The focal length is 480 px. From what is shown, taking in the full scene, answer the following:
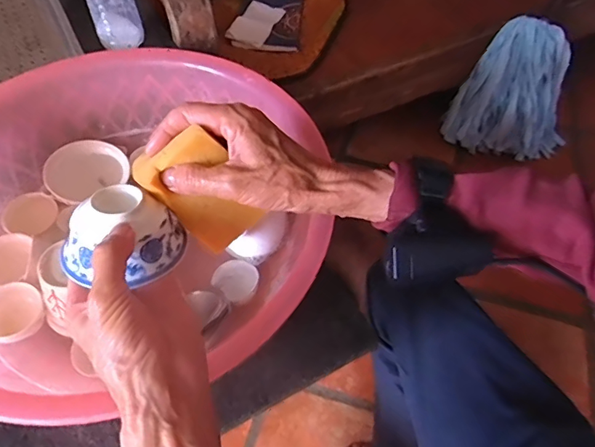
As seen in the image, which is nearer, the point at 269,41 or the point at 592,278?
the point at 592,278

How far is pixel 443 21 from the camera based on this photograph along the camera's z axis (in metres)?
1.213

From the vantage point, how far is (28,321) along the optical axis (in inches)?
17.52

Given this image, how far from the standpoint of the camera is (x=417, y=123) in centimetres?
129.0

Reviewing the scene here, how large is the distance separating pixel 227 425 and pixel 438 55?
3.136ft

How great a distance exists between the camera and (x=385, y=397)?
0.697m

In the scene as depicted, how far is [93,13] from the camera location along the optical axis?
70.2 centimetres

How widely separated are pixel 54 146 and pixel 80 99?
64 millimetres

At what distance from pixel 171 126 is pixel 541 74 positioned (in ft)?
3.565

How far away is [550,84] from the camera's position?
1174 mm

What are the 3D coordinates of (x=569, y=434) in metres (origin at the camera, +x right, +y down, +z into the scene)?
(0.272, 0.210, 0.511)

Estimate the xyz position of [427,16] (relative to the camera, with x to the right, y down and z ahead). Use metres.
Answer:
(0.332, -0.528, 1.220)

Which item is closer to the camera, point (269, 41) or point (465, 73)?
point (269, 41)

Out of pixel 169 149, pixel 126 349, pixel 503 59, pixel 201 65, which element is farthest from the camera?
pixel 503 59

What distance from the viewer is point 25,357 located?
43.6cm

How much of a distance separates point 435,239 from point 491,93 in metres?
1.017

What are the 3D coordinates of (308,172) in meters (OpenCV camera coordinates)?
(0.008, -0.036, 0.342)

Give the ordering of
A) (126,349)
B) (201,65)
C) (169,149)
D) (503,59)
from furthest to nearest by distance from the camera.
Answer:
(503,59)
(201,65)
(169,149)
(126,349)

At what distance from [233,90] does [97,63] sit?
16.0cm

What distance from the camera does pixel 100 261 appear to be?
289 mm

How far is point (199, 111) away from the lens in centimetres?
33.6

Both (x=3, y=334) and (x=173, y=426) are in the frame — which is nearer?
(x=173, y=426)

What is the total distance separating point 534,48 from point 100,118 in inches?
39.29
